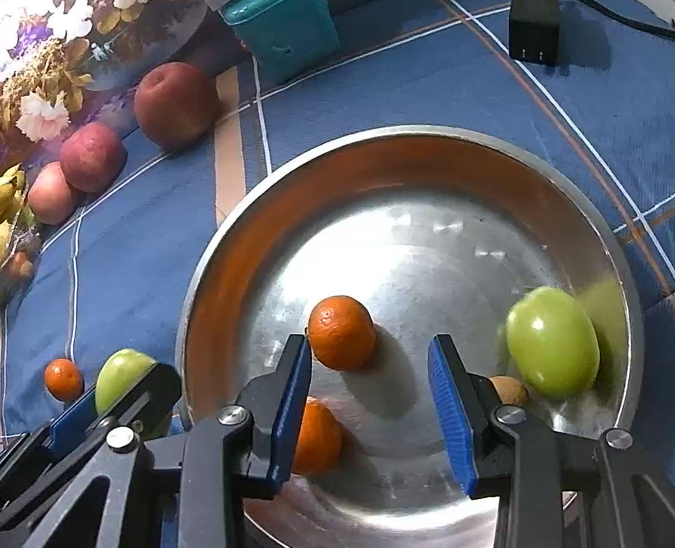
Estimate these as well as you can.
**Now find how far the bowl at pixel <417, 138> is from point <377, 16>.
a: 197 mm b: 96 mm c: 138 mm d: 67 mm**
a

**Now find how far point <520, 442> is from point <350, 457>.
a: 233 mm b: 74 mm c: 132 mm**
c

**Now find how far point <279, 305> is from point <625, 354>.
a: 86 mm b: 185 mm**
b

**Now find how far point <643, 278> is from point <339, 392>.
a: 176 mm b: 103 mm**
a

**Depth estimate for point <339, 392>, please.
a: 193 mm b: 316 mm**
a

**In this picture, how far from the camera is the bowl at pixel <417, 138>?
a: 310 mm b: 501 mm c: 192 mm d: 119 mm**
c

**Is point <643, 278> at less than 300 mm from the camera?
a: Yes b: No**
a

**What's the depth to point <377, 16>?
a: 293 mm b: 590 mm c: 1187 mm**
a

